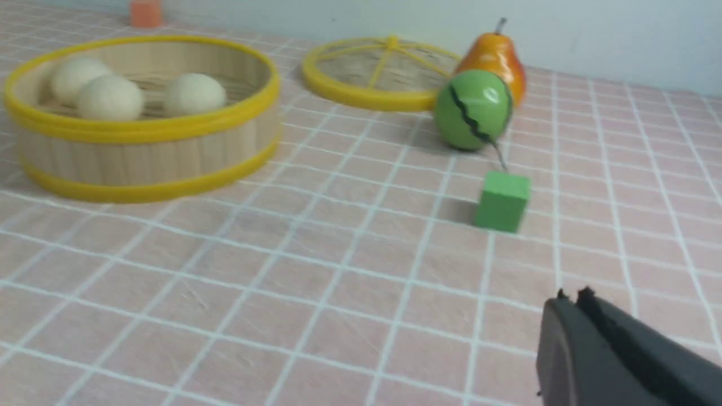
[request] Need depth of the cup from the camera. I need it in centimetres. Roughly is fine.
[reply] not in view
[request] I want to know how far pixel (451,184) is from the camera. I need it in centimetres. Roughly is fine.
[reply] 45
